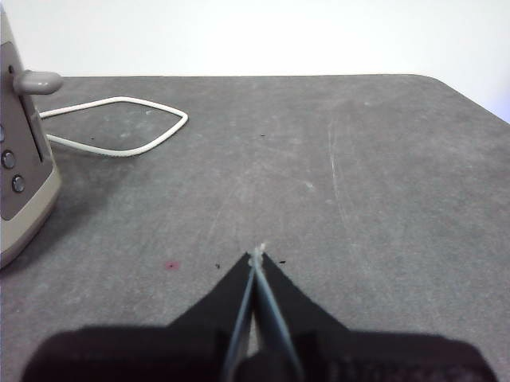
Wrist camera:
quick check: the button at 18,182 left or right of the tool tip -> To reach the button at 18,182, the hand has to go left.
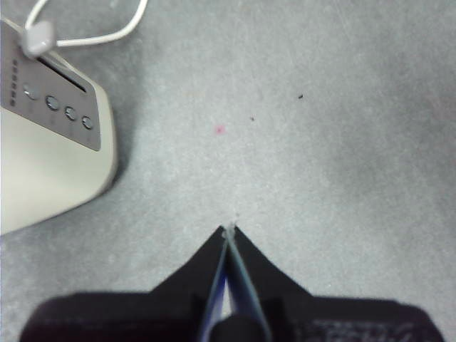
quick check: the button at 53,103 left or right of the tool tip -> To reach the button at 53,103, the hand has to go left.
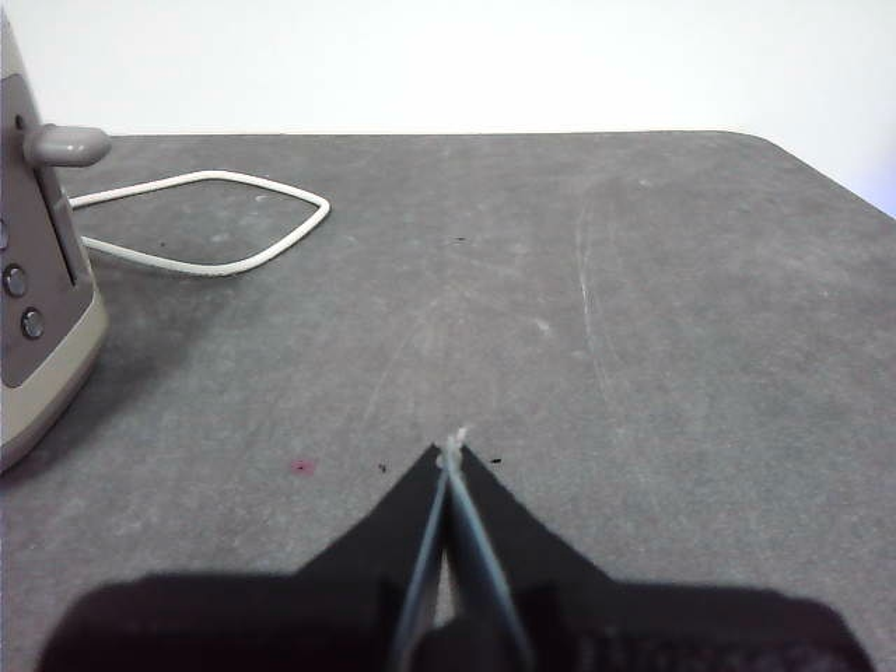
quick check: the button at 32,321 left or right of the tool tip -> To reach the button at 32,321, the hand has to go left.
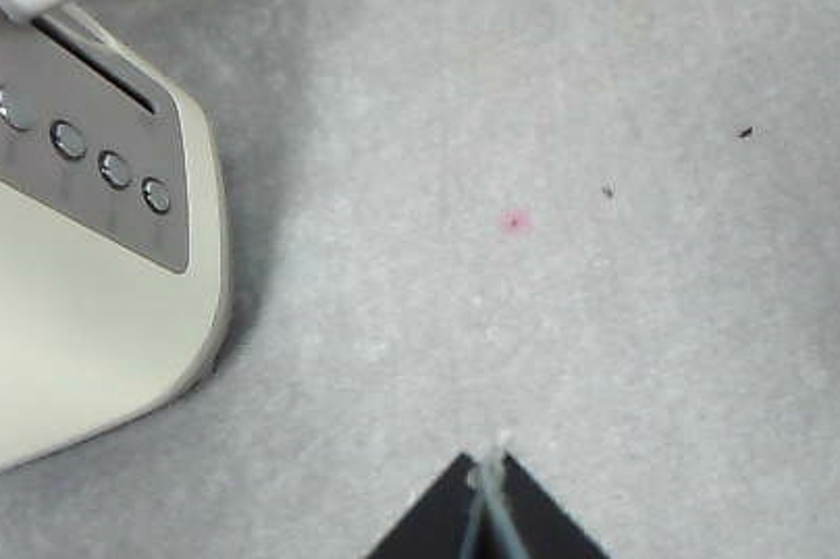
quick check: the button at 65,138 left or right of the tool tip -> To reach the button at 65,138, the hand has to go left.
